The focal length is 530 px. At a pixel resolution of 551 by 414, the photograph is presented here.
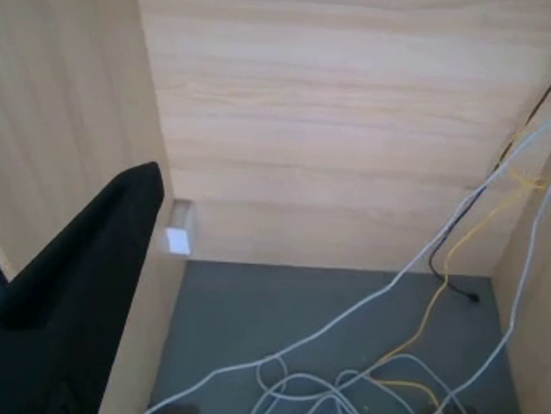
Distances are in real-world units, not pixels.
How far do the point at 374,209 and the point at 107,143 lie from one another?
0.563 metres

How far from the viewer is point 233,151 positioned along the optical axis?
3.455ft

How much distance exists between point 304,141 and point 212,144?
0.571ft

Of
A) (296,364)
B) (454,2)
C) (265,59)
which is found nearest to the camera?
(454,2)

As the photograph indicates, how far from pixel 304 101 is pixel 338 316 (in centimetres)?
49.3

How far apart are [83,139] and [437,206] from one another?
2.291ft

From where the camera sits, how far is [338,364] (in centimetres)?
112.8

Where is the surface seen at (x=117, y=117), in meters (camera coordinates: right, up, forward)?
(-0.224, 0.128, 0.813)

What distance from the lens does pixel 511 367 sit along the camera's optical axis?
1.107m

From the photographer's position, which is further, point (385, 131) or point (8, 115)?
point (385, 131)

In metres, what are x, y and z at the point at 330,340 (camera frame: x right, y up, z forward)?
(0.120, -0.285, 1.159)

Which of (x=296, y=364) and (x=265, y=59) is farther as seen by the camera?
(x=296, y=364)

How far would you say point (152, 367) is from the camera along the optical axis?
110.0 centimetres

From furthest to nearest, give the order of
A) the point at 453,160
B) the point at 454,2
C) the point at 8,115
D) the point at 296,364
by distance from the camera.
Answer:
the point at 296,364 > the point at 453,160 > the point at 454,2 > the point at 8,115

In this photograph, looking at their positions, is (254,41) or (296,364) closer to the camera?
(254,41)

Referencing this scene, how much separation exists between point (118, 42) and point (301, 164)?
1.334 ft

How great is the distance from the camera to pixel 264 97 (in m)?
0.961

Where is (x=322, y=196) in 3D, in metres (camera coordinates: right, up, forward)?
(0.099, 0.020, 1.115)

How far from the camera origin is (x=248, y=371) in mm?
1130

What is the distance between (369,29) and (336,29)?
51 mm

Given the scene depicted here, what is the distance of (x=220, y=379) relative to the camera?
1120mm

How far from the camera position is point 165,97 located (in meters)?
0.979

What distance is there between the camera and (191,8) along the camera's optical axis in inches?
33.77
